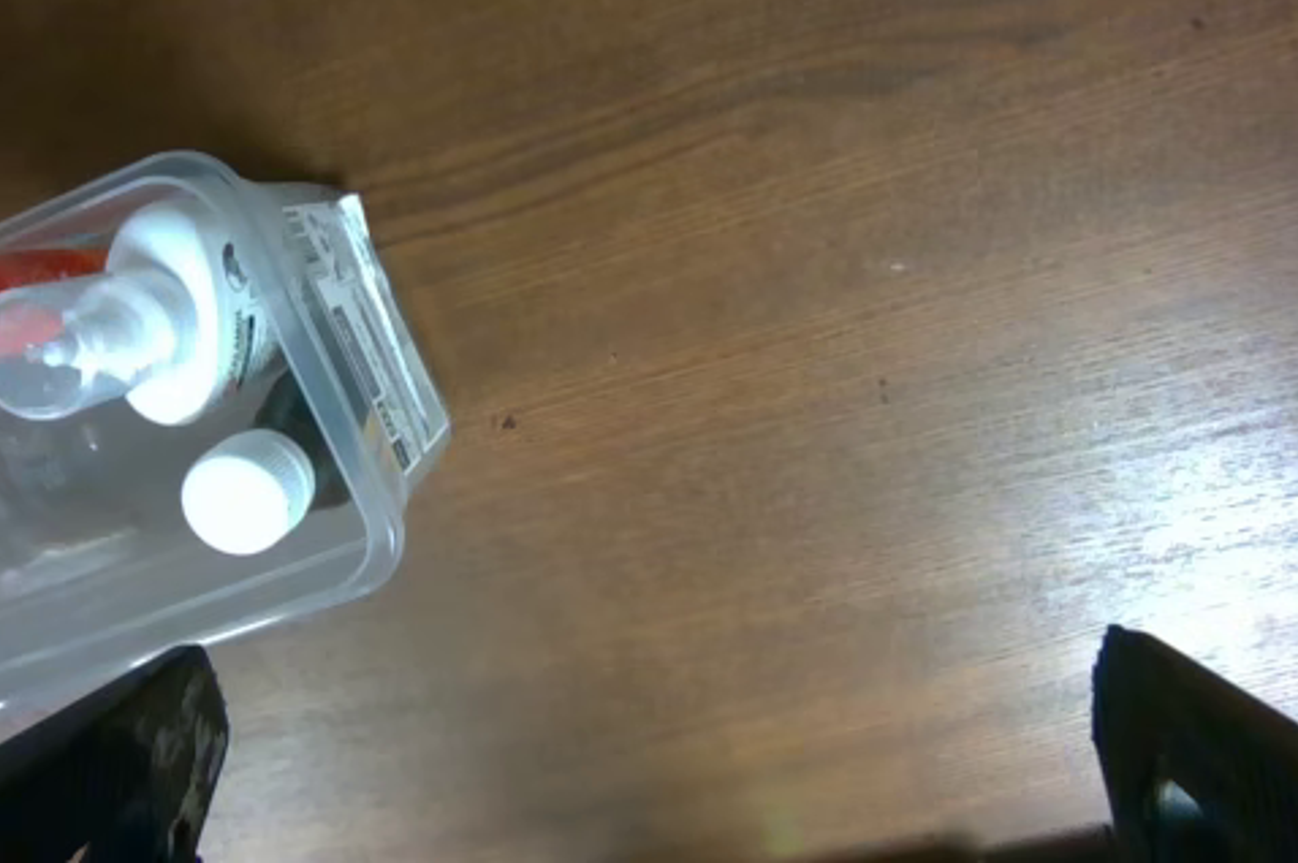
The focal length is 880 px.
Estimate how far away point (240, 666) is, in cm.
38.5
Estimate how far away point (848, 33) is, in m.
0.294
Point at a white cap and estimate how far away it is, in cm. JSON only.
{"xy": [253, 478], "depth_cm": 23.0}
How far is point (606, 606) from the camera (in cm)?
35.8
